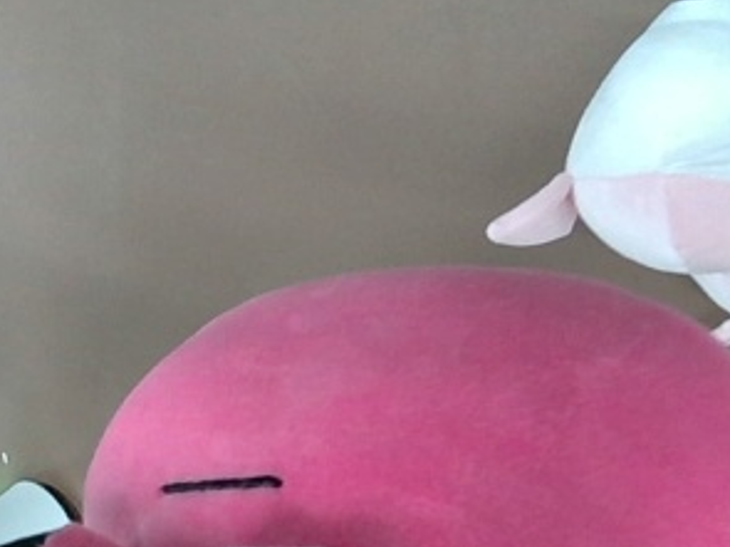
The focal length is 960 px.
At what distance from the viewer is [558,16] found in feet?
1.86

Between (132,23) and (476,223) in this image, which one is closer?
(476,223)

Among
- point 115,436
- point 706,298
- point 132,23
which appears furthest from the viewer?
point 132,23

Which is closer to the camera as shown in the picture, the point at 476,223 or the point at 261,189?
the point at 476,223

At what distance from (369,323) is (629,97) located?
0.20 m

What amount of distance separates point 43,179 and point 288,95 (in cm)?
32.3

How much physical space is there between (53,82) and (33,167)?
0.09 meters

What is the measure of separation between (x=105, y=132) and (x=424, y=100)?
0.33 meters

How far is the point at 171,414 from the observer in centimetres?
21.6

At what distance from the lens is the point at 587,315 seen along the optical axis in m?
0.23

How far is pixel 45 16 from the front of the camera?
85.2 centimetres

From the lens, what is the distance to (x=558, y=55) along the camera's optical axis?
57.0 centimetres

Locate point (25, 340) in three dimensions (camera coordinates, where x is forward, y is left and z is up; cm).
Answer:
(96.9, 35.1, -6.9)

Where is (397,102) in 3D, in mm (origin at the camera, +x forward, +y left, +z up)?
(643, -20, 112)

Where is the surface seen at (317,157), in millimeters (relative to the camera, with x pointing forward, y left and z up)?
(691, 34, 82)

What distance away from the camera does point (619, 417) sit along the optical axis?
0.676 feet

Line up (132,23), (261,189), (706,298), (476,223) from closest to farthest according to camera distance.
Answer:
(706,298), (476,223), (261,189), (132,23)

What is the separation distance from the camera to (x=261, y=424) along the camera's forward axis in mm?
207

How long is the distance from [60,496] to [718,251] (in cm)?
79.2

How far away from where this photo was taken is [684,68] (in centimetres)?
37.2

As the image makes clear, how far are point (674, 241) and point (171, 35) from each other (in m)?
0.50

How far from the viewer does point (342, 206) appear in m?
0.68

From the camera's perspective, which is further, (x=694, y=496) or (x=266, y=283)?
(x=266, y=283)
